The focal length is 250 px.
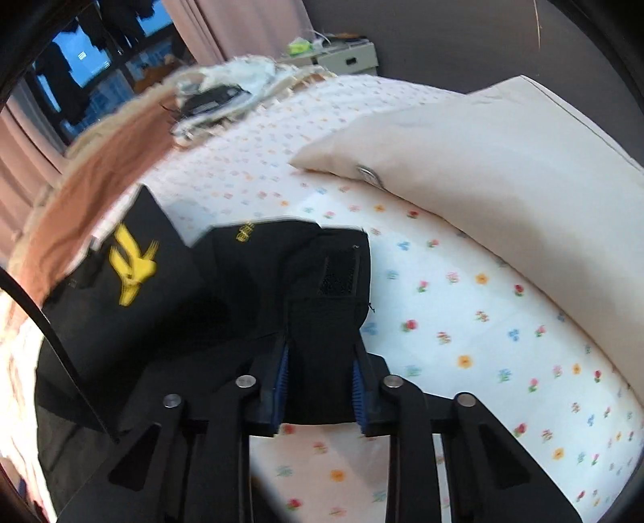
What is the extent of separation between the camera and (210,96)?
0.38 m

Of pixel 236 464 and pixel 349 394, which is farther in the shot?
pixel 349 394

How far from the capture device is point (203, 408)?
64 millimetres

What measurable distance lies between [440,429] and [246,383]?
0.214 ft

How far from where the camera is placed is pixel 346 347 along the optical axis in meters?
0.10

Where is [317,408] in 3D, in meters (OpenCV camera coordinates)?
(0.001, 0.059, 0.092)

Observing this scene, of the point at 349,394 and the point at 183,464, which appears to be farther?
the point at 349,394

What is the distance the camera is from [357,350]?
96mm

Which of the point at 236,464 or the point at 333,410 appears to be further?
the point at 333,410

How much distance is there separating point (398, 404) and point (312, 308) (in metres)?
0.06

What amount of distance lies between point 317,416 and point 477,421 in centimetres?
6.3

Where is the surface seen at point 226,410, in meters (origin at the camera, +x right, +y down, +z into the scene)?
(-0.026, 0.041, 0.061)

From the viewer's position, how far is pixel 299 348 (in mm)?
103

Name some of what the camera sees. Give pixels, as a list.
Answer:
- plain cream pillow [484,160]
- big yellow logo [131,269]
- small white cabinet [350,59]

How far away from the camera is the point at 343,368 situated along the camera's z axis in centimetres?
9.7

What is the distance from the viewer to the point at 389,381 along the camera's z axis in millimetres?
74

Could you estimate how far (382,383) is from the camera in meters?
0.07
